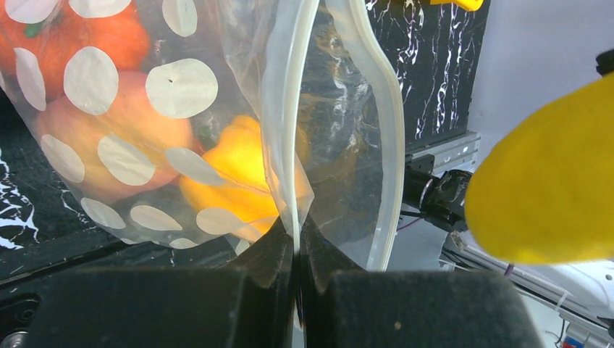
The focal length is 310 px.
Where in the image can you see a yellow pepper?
(232, 181)

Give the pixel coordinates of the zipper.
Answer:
[387,138]

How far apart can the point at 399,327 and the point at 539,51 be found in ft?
2.46

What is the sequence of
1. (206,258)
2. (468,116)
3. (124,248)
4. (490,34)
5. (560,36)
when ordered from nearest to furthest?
(124,248) → (206,258) → (560,36) → (490,34) → (468,116)

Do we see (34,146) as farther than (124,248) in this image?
No

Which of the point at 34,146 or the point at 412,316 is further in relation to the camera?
the point at 34,146

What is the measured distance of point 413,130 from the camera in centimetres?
54.5

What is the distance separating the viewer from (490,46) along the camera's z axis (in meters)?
0.63

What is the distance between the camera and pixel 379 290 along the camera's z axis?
0.105 ft

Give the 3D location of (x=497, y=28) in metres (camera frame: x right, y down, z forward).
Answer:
(0.392, -0.297, 0.619)

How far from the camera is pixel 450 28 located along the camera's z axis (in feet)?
1.70

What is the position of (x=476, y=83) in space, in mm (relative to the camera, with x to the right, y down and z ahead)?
(380, -203, 672)

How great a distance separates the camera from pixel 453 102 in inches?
23.65

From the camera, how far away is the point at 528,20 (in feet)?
1.91

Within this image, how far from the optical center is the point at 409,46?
46.7 cm

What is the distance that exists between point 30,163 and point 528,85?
77.1cm

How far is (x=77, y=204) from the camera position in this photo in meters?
0.26

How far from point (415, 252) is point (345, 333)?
0.73 m
